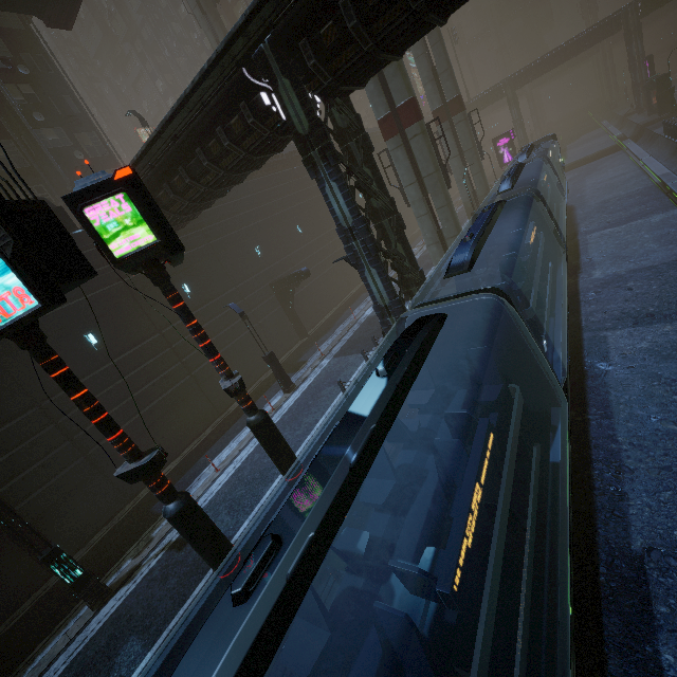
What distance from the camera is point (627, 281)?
48.6 feet

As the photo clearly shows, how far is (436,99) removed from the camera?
982 inches

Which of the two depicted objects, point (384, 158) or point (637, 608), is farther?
point (384, 158)

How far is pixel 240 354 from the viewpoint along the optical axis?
72.9 ft

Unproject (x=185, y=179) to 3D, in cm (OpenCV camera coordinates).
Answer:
(-581, -605, 1286)

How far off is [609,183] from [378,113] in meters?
23.0

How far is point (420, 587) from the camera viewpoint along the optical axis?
330 cm

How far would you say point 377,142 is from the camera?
43.1 meters

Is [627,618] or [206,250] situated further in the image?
[206,250]

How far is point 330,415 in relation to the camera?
14484mm

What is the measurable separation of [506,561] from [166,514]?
5.78m

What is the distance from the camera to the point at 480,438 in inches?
147

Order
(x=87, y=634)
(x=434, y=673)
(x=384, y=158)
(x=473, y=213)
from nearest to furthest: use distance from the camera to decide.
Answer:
(x=434, y=673) → (x=87, y=634) → (x=473, y=213) → (x=384, y=158)

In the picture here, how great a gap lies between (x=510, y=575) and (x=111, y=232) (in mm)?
8046

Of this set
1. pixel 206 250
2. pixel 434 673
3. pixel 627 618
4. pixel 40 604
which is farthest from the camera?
pixel 206 250

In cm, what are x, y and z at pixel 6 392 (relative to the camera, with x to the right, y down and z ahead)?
(-1332, 219, 1359)

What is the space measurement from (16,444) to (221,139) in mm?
14219

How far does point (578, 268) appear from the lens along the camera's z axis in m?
18.0

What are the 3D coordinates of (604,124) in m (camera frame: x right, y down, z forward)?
(42.05, -33.86, 53.50)

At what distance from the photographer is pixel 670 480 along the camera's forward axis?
296 inches

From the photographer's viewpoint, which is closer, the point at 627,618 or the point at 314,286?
the point at 627,618

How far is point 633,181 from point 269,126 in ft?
97.2

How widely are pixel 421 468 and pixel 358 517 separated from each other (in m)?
3.00
